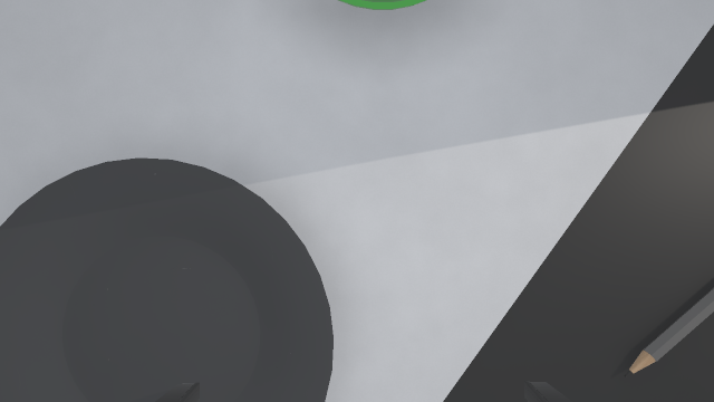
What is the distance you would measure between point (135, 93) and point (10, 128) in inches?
2.83

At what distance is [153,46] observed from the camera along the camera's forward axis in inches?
9.30

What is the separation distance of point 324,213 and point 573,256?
0.467ft

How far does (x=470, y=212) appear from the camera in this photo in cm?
23.8

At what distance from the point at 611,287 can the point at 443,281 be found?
0.10 metres

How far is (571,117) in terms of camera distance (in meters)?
0.24

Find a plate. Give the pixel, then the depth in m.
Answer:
[158, 292], 0.234 m

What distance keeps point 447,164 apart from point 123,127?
0.18 m

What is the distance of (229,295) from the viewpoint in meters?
0.23

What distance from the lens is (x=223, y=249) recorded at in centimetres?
23.2

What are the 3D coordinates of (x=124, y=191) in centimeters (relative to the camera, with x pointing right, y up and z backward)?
(-12.1, 0.5, -22.2)

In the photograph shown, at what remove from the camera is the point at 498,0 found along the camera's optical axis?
237 mm

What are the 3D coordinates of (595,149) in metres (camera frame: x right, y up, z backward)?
(0.133, 0.029, -0.238)

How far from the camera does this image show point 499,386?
0.788 ft

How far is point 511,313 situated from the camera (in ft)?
0.79
